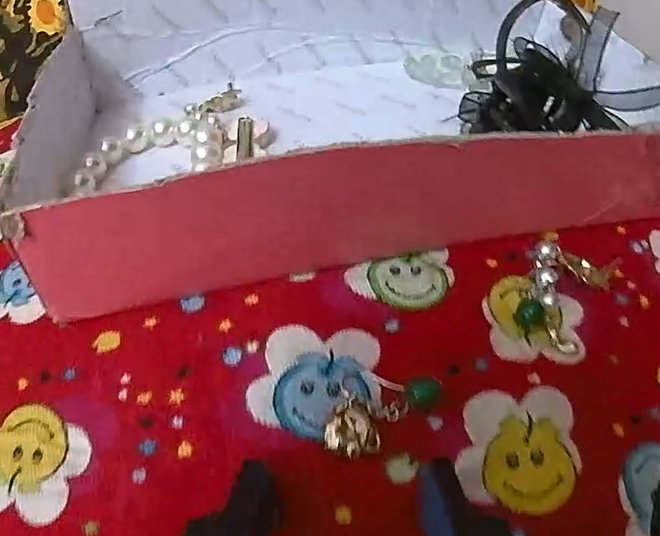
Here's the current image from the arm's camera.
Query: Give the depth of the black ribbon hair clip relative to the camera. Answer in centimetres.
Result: 19 centimetres
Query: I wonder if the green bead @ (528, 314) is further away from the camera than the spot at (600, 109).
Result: No
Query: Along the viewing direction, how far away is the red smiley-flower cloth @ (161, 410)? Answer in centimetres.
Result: 13 centimetres
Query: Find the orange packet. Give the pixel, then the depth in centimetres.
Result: This photo doesn't show any orange packet.
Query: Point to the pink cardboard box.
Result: (361, 224)
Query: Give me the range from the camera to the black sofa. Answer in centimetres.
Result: The camera can't see the black sofa from here.
